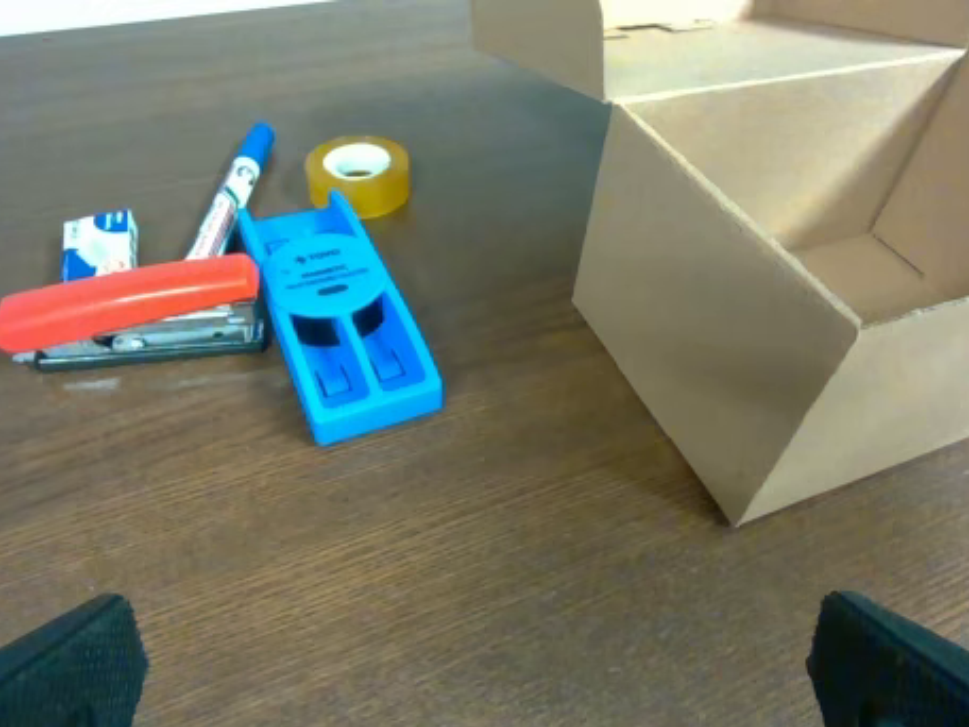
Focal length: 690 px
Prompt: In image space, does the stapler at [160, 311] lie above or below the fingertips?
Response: Above

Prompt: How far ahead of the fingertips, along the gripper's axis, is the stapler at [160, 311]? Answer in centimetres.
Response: 18.6 cm

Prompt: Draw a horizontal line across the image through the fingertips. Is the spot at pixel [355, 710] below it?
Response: Yes

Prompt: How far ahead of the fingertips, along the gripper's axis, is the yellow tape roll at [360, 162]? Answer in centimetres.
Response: 31.9 cm

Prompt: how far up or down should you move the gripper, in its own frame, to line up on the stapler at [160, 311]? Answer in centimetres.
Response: Down: 2.1 cm

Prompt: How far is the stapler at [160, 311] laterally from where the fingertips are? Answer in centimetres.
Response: Left: 12.9 cm

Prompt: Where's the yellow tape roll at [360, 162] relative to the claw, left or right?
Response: Left

